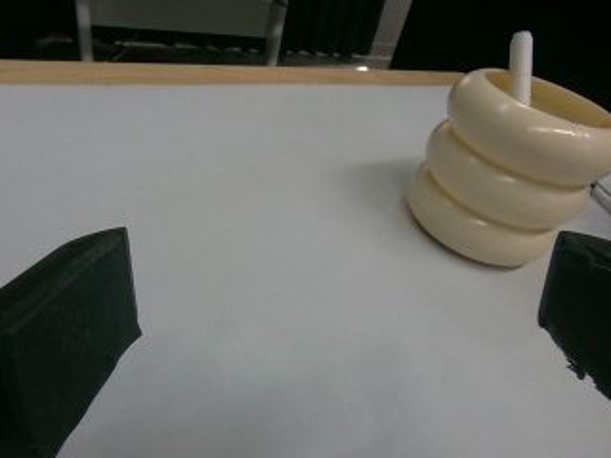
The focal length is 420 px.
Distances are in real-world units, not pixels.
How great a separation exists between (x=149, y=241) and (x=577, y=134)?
230 mm

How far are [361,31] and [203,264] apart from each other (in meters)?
2.451

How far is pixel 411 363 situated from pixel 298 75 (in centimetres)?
41.6

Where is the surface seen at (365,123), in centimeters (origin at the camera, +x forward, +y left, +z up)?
(40.5, -5.8, 10.3)

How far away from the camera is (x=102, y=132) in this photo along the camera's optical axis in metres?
0.288

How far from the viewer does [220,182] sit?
275mm

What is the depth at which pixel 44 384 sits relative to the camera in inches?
2.37

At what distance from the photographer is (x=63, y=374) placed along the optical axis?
64 mm

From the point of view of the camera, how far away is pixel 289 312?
0.677ft

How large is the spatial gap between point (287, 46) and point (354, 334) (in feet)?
7.728

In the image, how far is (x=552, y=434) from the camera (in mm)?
188

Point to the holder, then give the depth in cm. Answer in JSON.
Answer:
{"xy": [512, 180], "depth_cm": 23.4}

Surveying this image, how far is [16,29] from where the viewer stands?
141.0 cm

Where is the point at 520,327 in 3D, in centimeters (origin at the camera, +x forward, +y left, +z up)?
(23.7, -12.2, -5.6)

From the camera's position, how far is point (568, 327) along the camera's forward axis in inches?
3.16

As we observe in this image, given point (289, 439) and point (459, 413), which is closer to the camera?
point (289, 439)

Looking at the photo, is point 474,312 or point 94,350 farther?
point 474,312

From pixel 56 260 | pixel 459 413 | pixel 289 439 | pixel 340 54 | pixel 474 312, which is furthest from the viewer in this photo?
pixel 340 54
